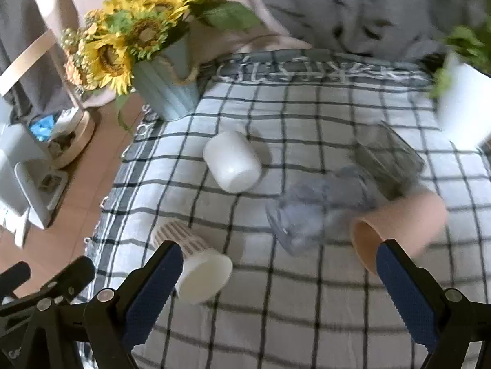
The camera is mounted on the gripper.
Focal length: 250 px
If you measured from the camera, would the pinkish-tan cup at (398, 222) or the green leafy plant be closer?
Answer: The pinkish-tan cup.
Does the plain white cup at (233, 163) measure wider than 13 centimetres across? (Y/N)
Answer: N.
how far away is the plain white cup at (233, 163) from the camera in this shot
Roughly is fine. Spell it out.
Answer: Thirty-one centimetres.
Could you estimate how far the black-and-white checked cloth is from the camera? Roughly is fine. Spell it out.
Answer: Twenty-six centimetres.
